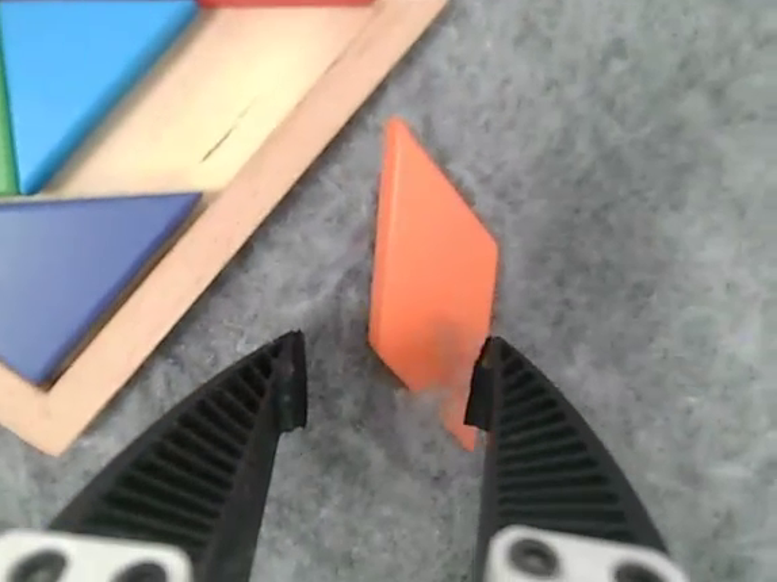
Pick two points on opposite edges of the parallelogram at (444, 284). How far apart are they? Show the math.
Real span ~ 2.9 cm
Edge pixels: (372, 279), (496, 289)
Span in pixels = sqrt((496 - 372)**2 + (289 - 279)**2) = 124 px
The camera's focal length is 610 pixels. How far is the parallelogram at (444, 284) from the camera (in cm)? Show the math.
Depth = focal length * real span / span in pixels = 610 * 2.9 / 124 = 14.3 cm
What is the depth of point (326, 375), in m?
0.137
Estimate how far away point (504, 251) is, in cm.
14.3
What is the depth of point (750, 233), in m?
0.155
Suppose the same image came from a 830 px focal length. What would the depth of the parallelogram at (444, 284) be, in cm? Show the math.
Depth = focal length * real span / span in pixels = 830 * 2.9 / 124 = 19.4 cm
